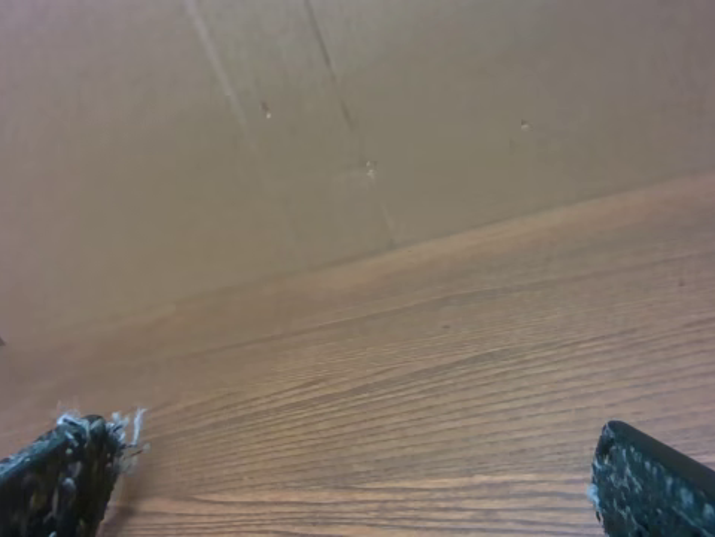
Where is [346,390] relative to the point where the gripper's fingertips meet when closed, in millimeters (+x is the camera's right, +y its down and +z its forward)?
(-10, 72, 330)

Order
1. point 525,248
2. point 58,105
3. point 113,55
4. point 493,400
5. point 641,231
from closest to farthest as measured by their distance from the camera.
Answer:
point 493,400
point 641,231
point 525,248
point 113,55
point 58,105

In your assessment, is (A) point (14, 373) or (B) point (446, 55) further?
(A) point (14, 373)

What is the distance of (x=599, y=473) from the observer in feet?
0.306

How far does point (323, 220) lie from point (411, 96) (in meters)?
0.201

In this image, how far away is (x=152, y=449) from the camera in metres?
0.456

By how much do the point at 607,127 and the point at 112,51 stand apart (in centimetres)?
61.3

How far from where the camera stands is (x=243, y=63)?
0.590m

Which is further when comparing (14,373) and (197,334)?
(14,373)

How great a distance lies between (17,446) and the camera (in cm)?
56.1

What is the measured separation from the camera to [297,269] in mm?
711

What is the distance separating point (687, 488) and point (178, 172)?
70.1 cm

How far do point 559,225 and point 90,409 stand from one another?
58.7cm

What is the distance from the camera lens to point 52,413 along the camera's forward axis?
60.1 cm

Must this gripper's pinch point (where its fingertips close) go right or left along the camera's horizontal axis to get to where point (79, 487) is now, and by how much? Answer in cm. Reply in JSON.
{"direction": "left", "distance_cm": 4.6}

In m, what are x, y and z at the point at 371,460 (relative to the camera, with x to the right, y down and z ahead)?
(0.010, 0.136, 0.343)

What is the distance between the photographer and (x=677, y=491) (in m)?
0.071

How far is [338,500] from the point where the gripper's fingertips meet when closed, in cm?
25.9

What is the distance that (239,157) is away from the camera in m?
0.650

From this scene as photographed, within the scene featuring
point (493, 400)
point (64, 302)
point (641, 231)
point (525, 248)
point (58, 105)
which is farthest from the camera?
point (64, 302)

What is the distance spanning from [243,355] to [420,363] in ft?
0.747

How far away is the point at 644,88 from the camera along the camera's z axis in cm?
50.6

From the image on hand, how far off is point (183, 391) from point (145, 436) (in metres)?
0.062

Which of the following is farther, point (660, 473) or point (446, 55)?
point (446, 55)

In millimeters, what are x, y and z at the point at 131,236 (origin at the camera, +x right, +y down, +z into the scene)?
(-350, -50, 752)

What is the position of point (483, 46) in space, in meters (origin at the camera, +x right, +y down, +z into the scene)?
(0.137, -0.241, 0.522)

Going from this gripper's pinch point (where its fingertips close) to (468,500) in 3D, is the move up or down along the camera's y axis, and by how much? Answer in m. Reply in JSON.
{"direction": "down", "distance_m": 0.104}
